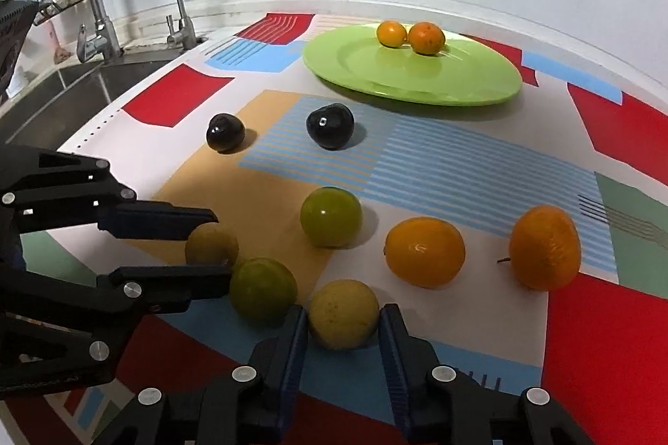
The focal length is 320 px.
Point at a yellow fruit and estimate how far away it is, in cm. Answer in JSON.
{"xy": [343, 313], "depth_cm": 10.9}
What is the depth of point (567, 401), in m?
0.10
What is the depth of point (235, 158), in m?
0.20
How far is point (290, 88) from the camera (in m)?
0.27
